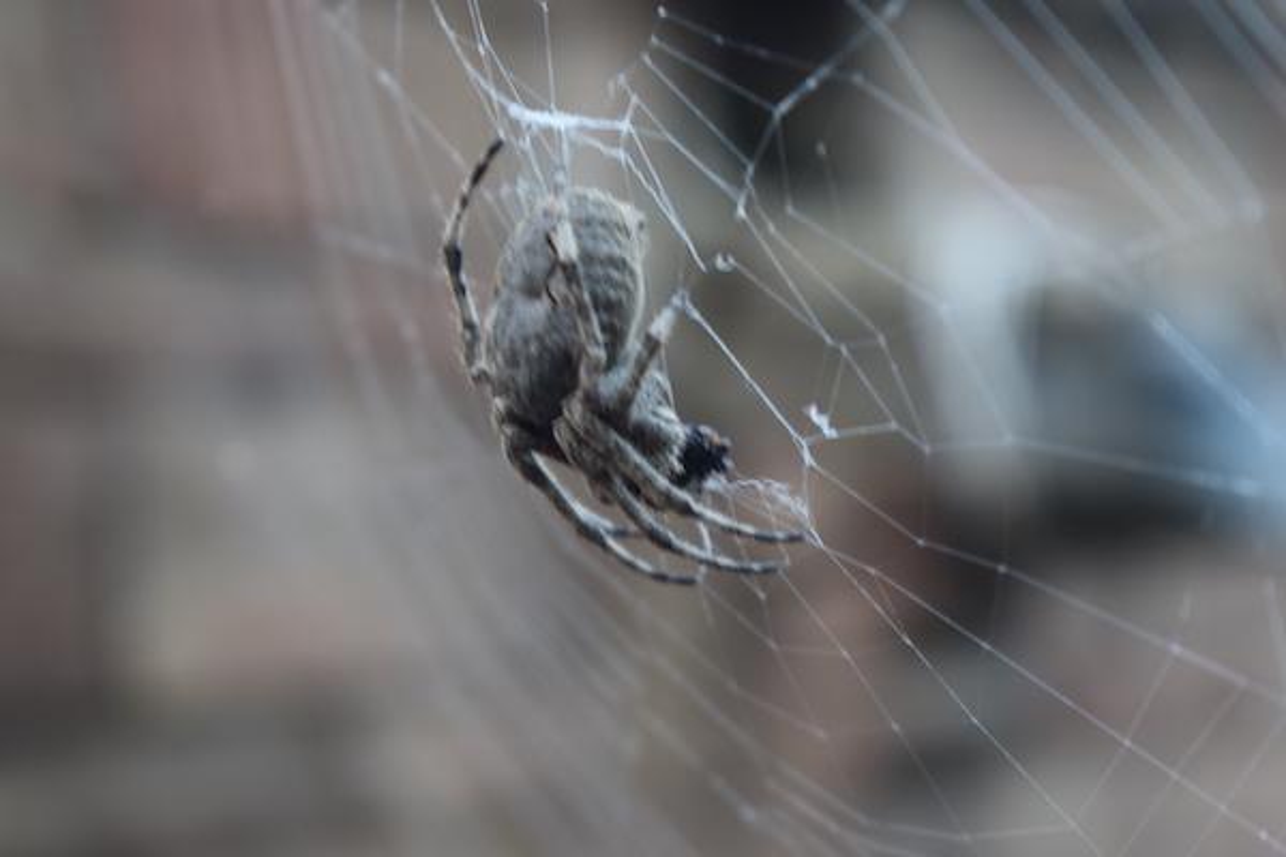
Q: Determine the length of the spider seen at (x=588, y=376).
A: 0.024 m B: 0.013 m
A: A
Q: Give me the depth of the spider seen at (x=588, y=376).
A: 0.120 m B: 0.196 m C: 0.073 m
A: A
